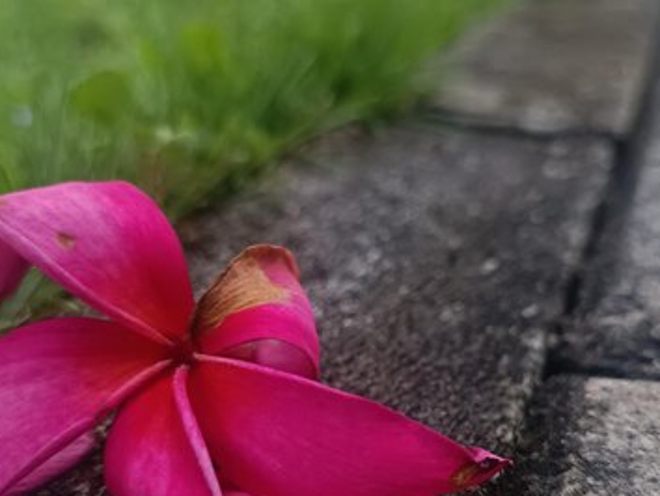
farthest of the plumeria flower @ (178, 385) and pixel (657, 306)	pixel (657, 306)
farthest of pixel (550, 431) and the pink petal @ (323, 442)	pixel (550, 431)
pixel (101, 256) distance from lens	23.8cm
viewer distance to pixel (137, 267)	24.2cm
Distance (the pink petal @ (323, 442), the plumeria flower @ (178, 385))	2.1cm
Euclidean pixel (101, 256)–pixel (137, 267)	0.6cm
